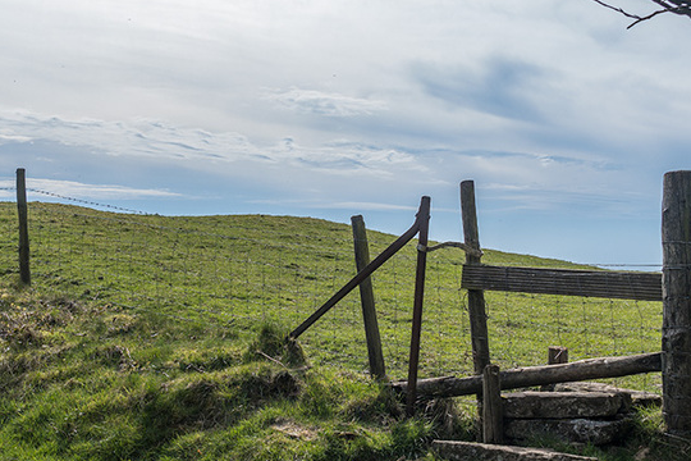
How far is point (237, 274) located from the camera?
19.9 metres

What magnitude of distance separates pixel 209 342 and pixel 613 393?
5945 mm

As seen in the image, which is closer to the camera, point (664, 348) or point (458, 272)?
point (664, 348)

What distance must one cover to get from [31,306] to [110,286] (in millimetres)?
2625

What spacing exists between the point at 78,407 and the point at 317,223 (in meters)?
25.5

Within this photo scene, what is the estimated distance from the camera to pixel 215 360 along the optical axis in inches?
416

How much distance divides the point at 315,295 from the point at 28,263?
249 inches

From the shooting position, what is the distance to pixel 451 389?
881 cm

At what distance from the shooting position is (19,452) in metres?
9.39

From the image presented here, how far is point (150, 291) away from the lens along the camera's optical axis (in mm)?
16363

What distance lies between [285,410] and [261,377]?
2.42 ft

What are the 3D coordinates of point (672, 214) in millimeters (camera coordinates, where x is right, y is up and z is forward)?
(3279, 156, 7754)

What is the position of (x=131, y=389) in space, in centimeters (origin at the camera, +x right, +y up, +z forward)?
(-286, -213, 1011)

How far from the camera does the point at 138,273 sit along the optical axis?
1854cm

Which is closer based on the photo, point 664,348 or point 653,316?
point 664,348

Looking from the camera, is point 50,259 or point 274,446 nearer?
point 274,446

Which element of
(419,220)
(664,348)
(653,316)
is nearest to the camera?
(664,348)

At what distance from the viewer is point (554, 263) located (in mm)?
35096

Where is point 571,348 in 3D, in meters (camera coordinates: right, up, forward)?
(4.27, -2.25, 14.51)

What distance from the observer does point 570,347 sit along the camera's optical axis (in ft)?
48.1

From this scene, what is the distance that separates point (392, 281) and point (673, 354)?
14.9 m

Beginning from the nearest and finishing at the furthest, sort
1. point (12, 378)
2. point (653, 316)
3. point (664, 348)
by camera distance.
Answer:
point (664, 348) < point (12, 378) < point (653, 316)

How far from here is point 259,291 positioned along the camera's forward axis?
692 inches
